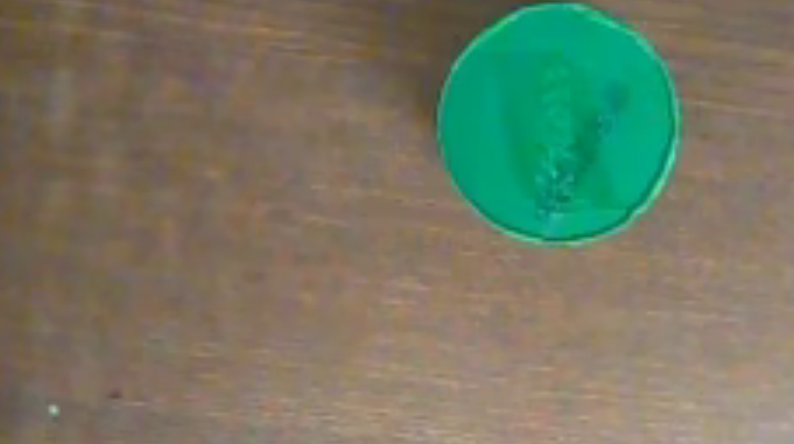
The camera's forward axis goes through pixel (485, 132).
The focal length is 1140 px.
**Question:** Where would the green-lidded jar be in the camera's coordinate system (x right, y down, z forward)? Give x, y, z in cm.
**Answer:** 2.1, -0.6, 31.1

